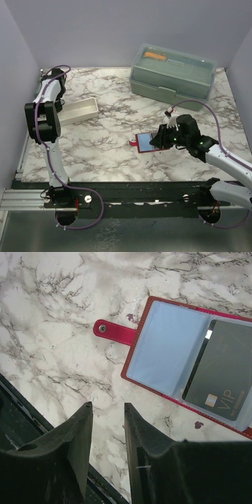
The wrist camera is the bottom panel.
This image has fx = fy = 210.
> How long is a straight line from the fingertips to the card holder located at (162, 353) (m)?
About 0.110 m
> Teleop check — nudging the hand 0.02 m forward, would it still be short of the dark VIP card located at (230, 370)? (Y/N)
Y
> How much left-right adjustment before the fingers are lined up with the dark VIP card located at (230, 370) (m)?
0.113 m right
